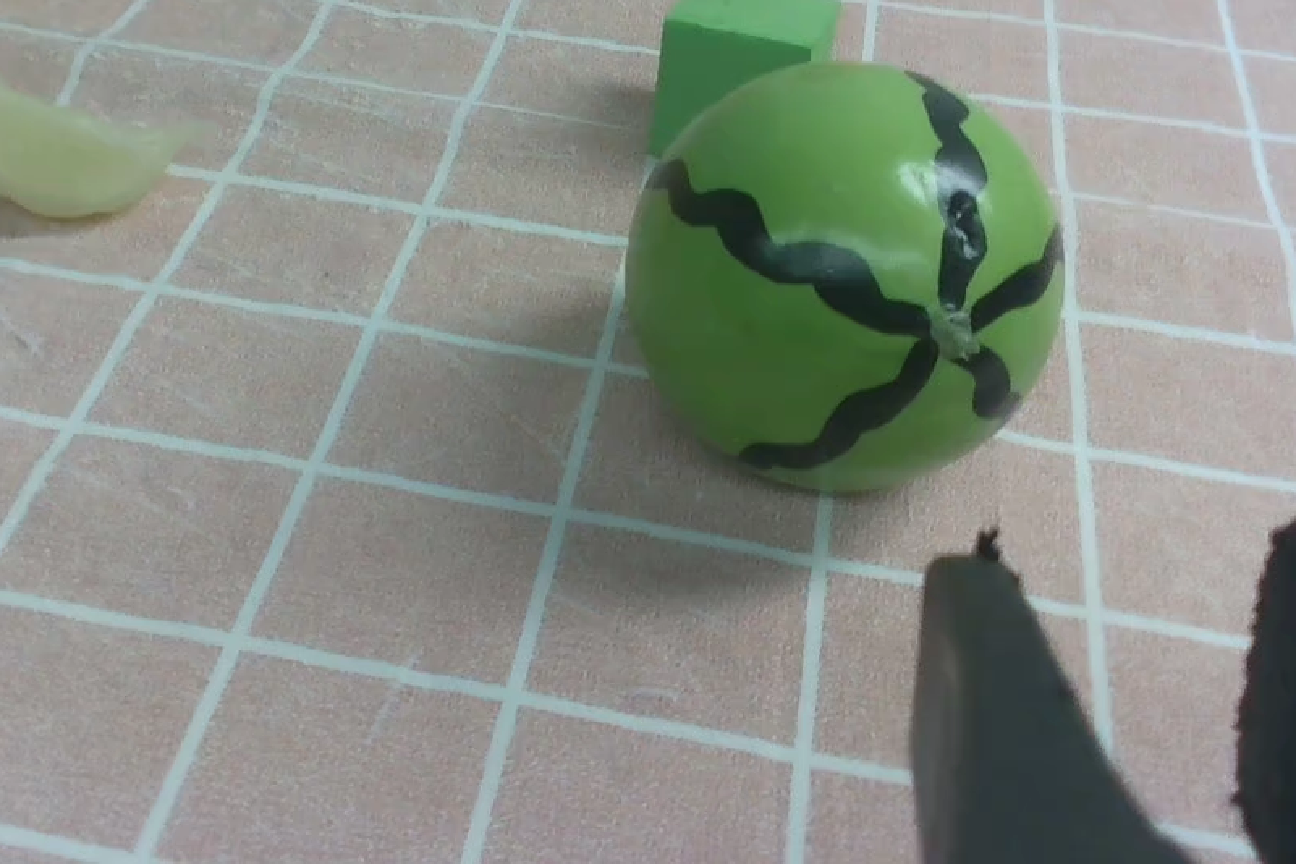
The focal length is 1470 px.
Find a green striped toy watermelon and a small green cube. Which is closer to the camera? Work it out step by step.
Green striped toy watermelon: at (845, 251), depth ≈ 20.3 cm
Small green cube: at (745, 28), depth ≈ 27.6 cm
Compare the depths: 20.3 < 27.6
Closer to the camera: green striped toy watermelon
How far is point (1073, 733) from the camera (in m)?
0.089
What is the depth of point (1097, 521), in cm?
24.4
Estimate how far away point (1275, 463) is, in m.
0.254
